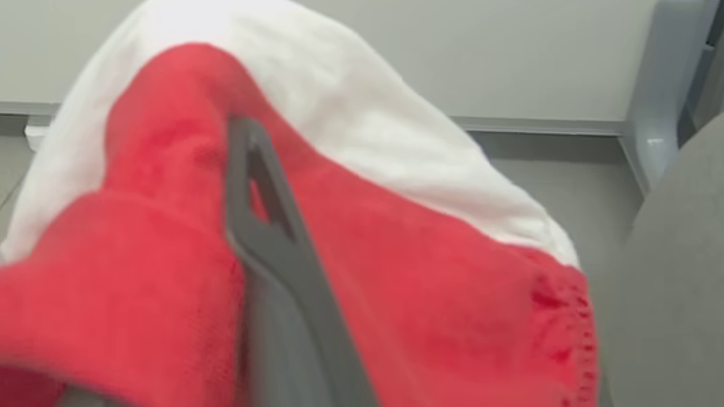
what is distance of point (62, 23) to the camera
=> Maybe 0.71 metres.
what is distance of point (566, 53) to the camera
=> Maybe 0.72 metres.
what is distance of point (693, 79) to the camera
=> Maybe 0.75 metres.
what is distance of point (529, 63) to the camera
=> Maybe 0.73 metres.
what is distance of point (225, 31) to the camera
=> Maybe 0.09 metres.
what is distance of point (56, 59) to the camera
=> Maybe 0.76 metres.
